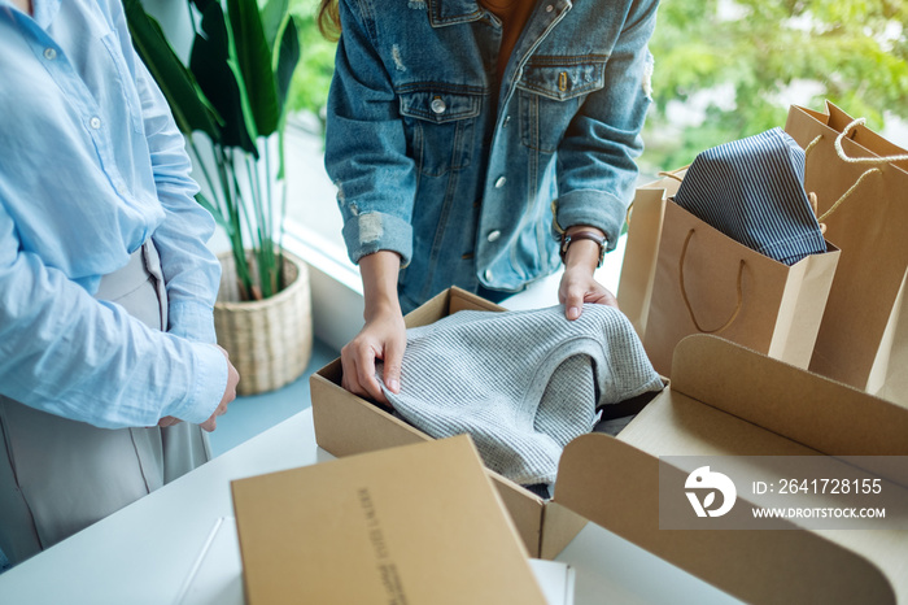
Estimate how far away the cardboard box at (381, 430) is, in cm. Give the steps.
Endpoints: (444, 291), (552, 559)
Physical size ≈ 30.7 cm
Size in pixels = √((552 - 444)² + (559 - 291)²) = 289 px
Focal length ≈ 700 px
Distance = focal length × physical size / size in pixels = 700 × 30.7 / 289 = 74.4 cm
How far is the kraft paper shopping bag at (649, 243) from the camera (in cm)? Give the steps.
Endpoints: (682, 168), (639, 336)
Physical size ≈ 24.4 cm
Size in pixels = √((682 - 639)² + (336 - 168)²) = 173 px
Distance = focal length × physical size / size in pixels = 700 × 24.4 / 173 = 98.7 cm
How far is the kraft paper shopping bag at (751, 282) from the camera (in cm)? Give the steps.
Endpoints: (652, 283), (819, 329)
Physical size ≈ 20.6 cm
Size in pixels = √((819 - 652)² + (329 - 283)²) = 173 px
Distance = focal length × physical size / size in pixels = 700 × 20.6 / 173 = 83.4 cm
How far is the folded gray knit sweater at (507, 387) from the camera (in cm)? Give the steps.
Endpoints: (384, 389), (662, 389)
Physical size ≈ 31.5 cm
Size in pixels = 662 - 384 = 278 px
Distance = focal length × physical size / size in pixels = 700 × 31.5 / 278 = 79.3 cm
